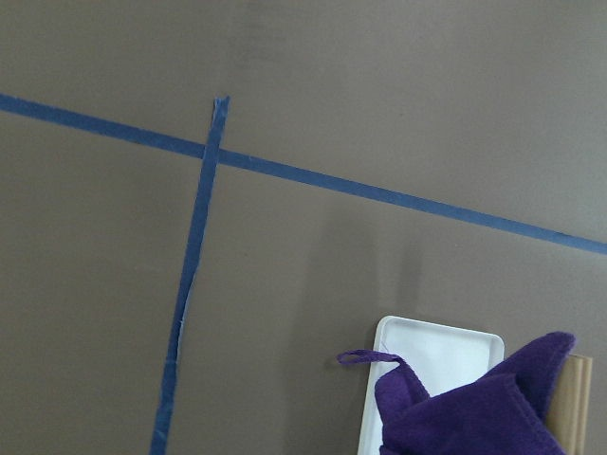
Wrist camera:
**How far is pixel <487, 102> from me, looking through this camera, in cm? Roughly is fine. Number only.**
37

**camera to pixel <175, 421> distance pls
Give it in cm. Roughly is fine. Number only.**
28

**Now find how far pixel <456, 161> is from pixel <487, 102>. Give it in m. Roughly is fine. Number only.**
0.06

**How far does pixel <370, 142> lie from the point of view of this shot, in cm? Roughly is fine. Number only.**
33

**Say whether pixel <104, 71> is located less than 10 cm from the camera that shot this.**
No

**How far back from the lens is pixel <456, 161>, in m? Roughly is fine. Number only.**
0.35

